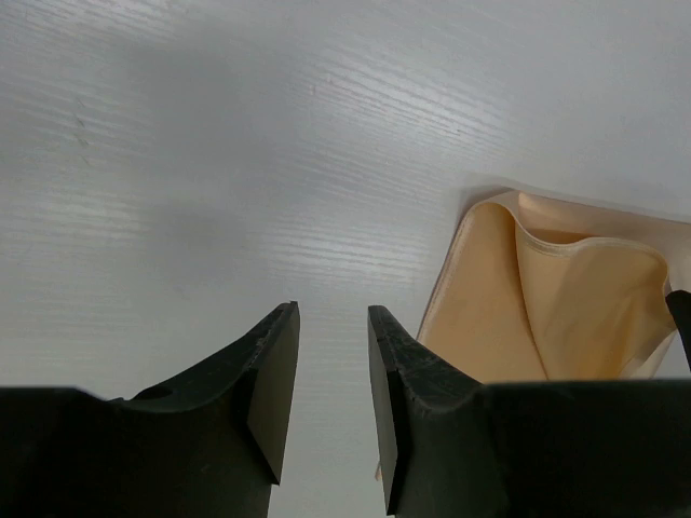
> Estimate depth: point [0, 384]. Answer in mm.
204 mm.
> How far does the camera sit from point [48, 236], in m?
0.183 m.
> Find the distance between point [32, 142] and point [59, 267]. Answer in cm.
5.5 cm.
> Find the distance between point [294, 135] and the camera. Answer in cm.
20.1 cm.
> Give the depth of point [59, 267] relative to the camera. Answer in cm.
19.0 cm.
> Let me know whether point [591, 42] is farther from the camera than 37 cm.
No.
